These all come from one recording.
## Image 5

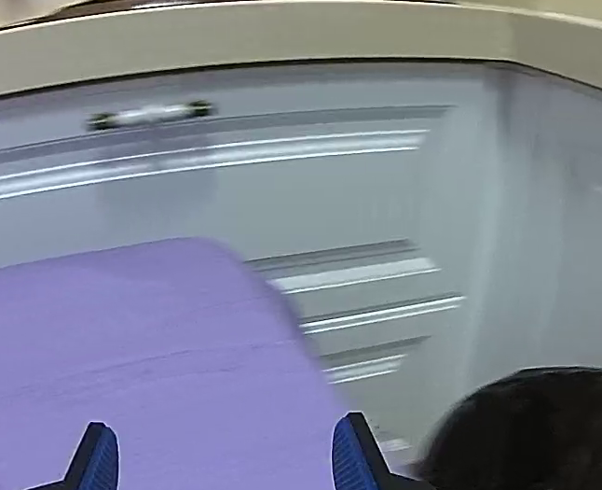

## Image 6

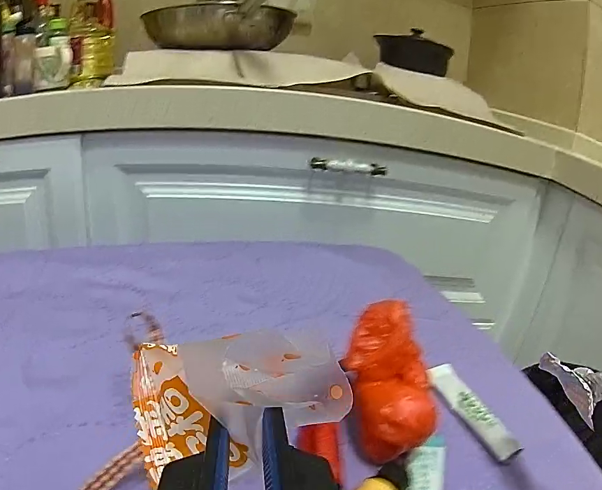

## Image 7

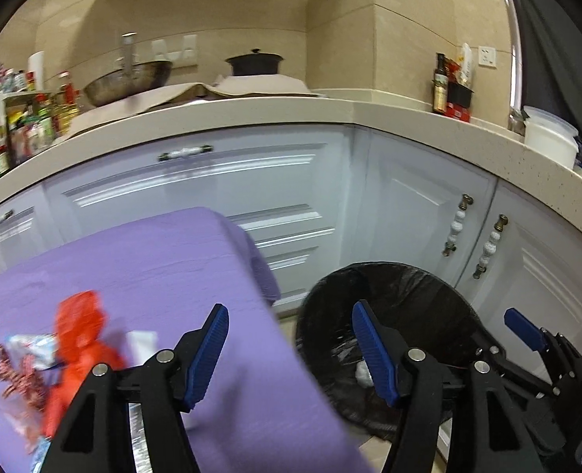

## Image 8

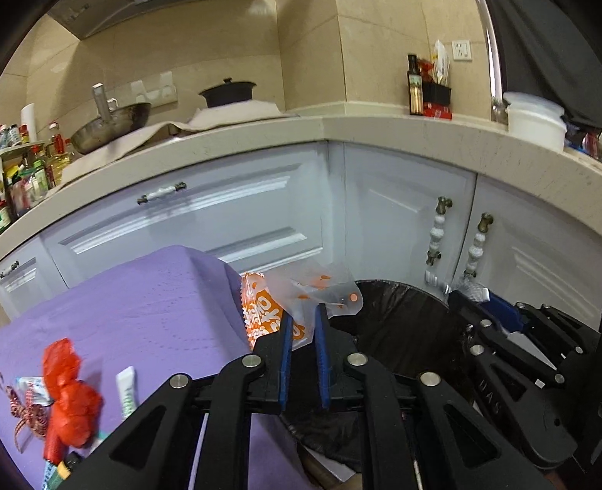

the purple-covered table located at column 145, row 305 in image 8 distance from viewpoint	0.24 meters
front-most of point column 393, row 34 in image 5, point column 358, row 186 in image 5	point column 393, row 34 in image 5
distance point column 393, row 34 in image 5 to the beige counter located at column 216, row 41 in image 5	0.18 meters
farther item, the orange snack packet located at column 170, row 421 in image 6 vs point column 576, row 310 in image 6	point column 576, row 310 in image 6
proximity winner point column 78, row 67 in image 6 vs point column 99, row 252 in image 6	point column 99, row 252 in image 6
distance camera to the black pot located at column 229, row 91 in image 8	0.62 meters
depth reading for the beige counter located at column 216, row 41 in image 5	0.51 meters
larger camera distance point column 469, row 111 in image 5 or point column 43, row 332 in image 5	point column 469, row 111 in image 5
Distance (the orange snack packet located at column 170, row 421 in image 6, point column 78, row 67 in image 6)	0.88 meters
